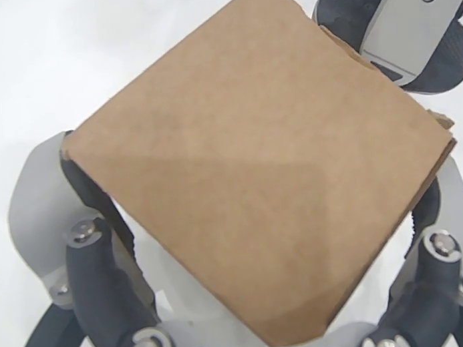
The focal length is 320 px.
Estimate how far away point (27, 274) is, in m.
0.14
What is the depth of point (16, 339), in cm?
12.9
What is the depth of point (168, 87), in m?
0.09
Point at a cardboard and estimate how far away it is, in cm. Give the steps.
Location: (271, 158)
Edges: (165, 55), (377, 254)
Size in the image = sqrt((377 - 165)^2 + (254 - 55)^2) = 291 px
Real size: about 8.3 cm
Depth = focal length * real size / size in the image = 320 * 8.3 / 291 = 9.1 cm
